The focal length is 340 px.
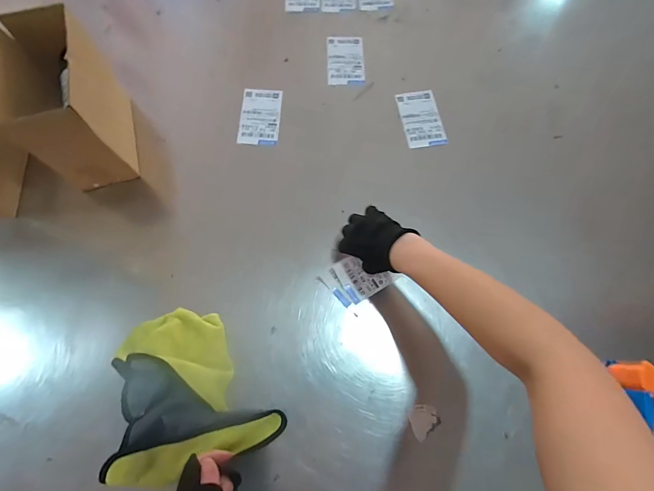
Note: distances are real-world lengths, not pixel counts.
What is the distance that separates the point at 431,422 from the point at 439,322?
0.147 meters

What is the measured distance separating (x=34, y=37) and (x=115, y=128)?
0.510 ft

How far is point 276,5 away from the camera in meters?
0.764

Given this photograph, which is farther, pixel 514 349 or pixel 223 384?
pixel 223 384

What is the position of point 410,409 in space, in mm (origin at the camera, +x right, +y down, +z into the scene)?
(124, 244, 513)

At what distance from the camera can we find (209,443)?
0.474m

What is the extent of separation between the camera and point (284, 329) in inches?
21.52

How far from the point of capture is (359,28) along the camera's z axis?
0.756 metres

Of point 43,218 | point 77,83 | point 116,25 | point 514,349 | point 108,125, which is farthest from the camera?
point 116,25

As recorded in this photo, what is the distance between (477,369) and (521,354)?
21.3 cm

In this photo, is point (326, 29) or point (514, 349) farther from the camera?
point (326, 29)

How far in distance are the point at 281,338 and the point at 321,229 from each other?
307mm

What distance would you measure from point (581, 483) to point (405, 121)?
0.602 m

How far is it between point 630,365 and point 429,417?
0.290 metres

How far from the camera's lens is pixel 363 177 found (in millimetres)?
763

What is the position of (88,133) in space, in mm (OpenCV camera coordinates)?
(-366, -172, 514)

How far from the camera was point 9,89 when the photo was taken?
46.3 centimetres

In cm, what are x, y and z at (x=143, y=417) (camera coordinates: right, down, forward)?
(-25.0, 23.5, 45.9)

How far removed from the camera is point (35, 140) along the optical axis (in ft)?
1.614

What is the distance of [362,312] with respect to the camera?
0.555 meters

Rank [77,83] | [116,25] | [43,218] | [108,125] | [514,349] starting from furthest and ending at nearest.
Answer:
[116,25] → [43,218] → [108,125] → [77,83] → [514,349]

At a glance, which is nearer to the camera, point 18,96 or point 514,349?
point 514,349

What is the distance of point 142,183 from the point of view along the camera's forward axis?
63.6 cm
